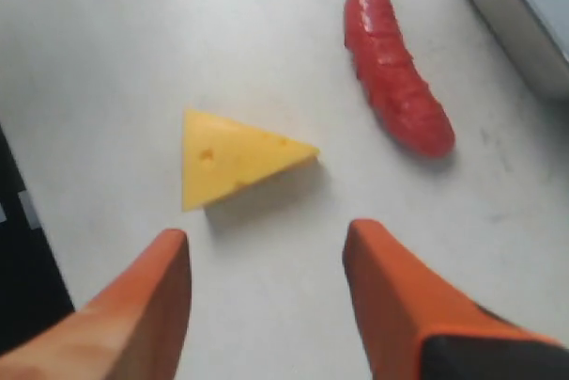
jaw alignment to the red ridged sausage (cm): 6.7 to the right, then 0.9 up
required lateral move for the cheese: left
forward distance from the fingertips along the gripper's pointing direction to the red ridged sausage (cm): 11.9
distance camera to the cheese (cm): 22.2
